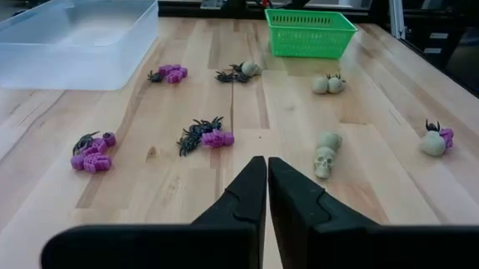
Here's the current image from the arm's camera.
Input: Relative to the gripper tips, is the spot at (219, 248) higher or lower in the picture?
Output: Lower.
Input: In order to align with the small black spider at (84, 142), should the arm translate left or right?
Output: Left.
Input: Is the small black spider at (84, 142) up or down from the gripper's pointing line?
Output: Down.
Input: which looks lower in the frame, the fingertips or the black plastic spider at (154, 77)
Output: The fingertips.
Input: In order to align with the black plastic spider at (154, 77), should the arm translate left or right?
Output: Left.
